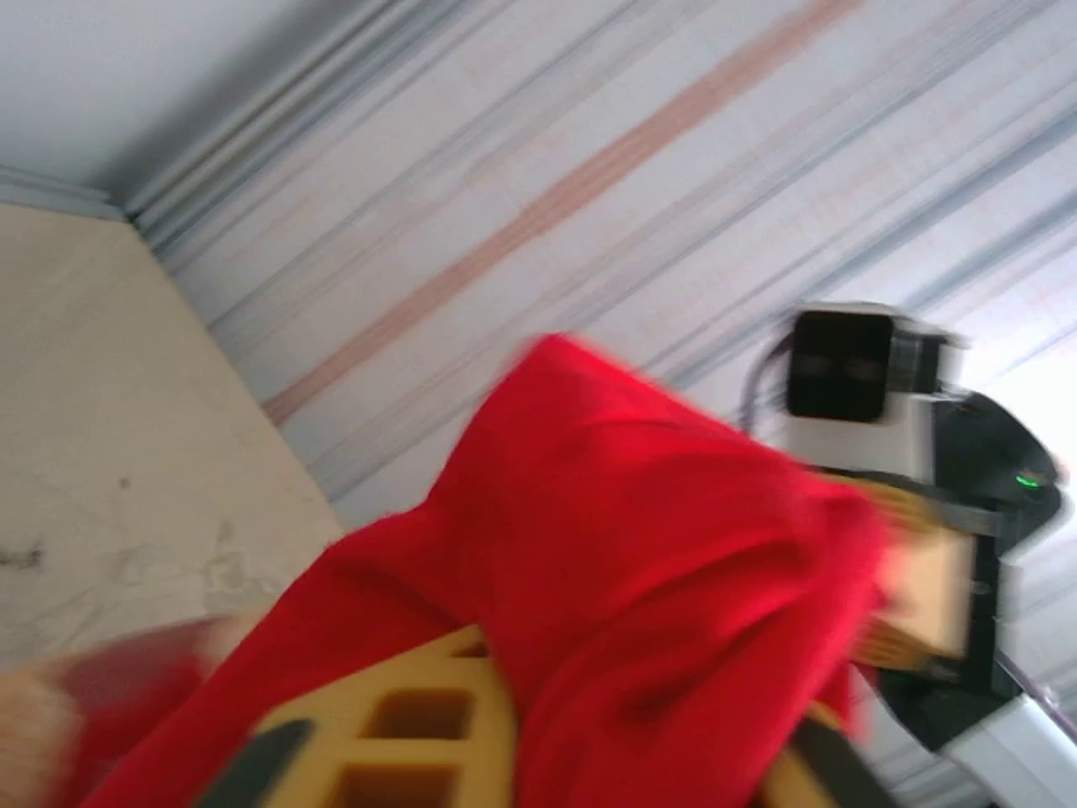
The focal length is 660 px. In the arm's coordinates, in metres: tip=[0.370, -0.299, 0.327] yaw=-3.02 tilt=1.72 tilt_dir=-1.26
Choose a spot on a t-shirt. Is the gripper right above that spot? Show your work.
T-shirt: at (673, 574)
Going straight down, the gripper lands: below the picture
Offset right in the picture ≈ -0.010 m
Offset up in the picture ≈ -0.023 m (measured parallel to the ground, though from here the point appears above the landing spot)
Picture right, in the arm's axes = (cos(yaw), sin(yaw)) = (cos(-3.02), sin(-3.02)) = (-0.993, -0.121)
Picture up, in the arm's axes = (-sin(yaw), cos(yaw)) = (0.121, -0.993)
Move = offset right · picture right + offset up · picture up = -0.010 · (-0.993, -0.121) + (-0.023) · (0.121, -0.993) = (0.007, 0.024) m
Target = tip + move = (0.370, -0.299) + (0.007, 0.024) = (0.377, -0.275) m
Distance to move = √(0.007² + 0.024²) = 0.025 m
Lined up (within 0.02 m)? 0.025 ≥ 0.02, so no
